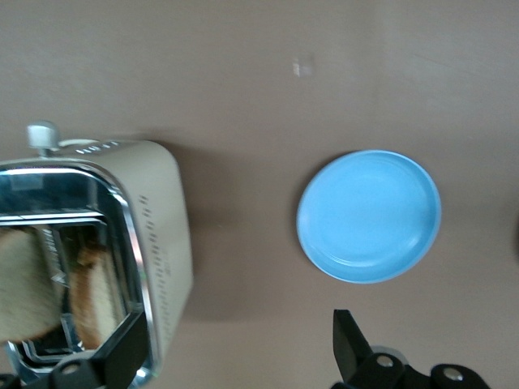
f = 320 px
### With col = int(2 * x / width), which index would the blue plate near 370,210 get, column 1 or column 0?
A: column 0 B: column 1
B: column 1

### Swinging the camera right or left would put the blue plate near 370,210 farther from the centre of view. Which is it?
A: right B: left
B: left

